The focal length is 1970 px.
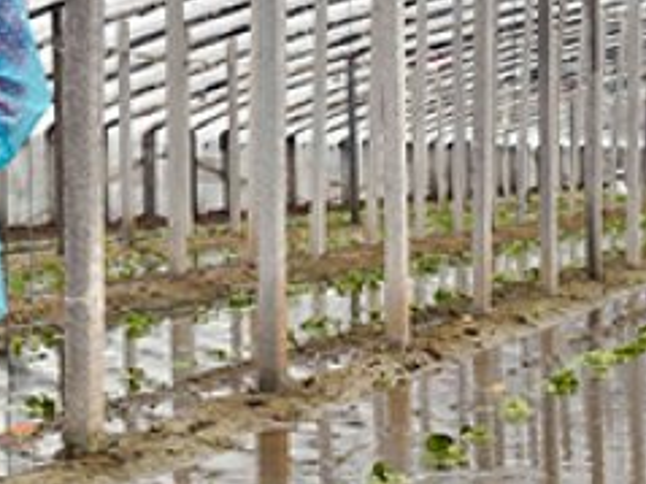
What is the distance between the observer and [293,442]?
7.93m

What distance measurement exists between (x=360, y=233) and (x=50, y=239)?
4.53m

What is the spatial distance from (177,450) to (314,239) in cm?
1412

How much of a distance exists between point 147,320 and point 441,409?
18.3 ft

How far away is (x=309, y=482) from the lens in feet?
22.6

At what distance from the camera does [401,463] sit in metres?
7.32

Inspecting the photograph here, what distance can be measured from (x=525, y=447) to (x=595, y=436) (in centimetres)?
41

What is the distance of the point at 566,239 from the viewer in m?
30.9

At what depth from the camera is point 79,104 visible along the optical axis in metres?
7.16

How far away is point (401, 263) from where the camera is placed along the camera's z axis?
11.4m

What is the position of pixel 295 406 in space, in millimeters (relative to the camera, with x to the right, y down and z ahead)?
(-127, 751, 9030)

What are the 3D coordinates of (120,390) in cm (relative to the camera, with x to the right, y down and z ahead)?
(-105, 77, 1018)

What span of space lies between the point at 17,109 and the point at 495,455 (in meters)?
3.58

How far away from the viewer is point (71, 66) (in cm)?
714

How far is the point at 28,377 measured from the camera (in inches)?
428

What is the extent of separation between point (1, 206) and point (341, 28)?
15.3 m

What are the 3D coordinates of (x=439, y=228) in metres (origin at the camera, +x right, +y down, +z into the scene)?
(1.83, -0.22, 31.81)

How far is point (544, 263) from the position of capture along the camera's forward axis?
1587 centimetres
